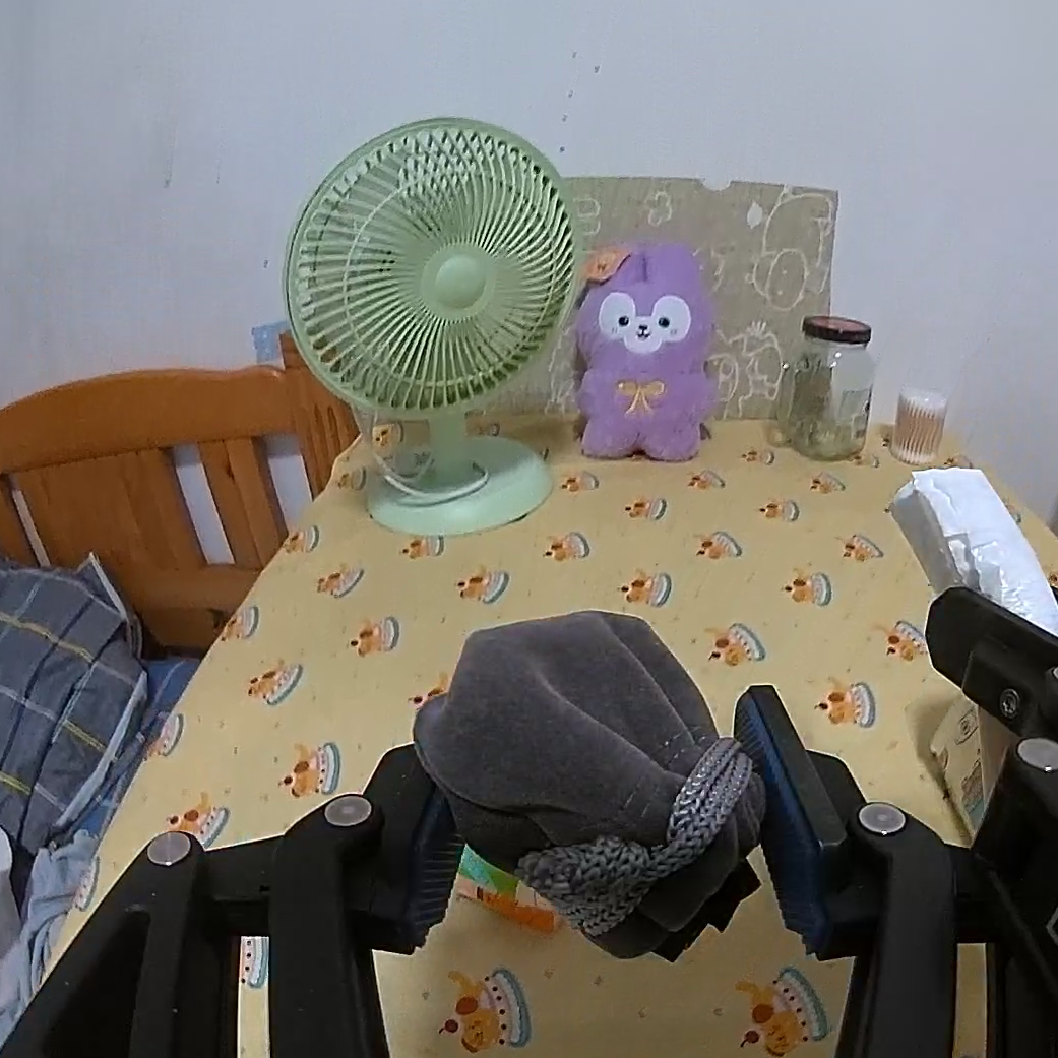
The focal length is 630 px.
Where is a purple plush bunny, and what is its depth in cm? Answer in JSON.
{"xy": [644, 328], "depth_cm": 58.0}
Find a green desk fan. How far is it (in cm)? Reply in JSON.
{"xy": [430, 260], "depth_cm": 35.7}
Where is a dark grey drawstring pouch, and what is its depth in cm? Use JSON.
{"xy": [571, 746], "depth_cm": 8.2}
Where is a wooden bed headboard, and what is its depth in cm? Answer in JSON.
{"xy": [85, 457], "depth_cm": 67.0}
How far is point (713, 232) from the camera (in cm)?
61.0
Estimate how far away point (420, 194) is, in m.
0.343
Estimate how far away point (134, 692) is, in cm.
65.2
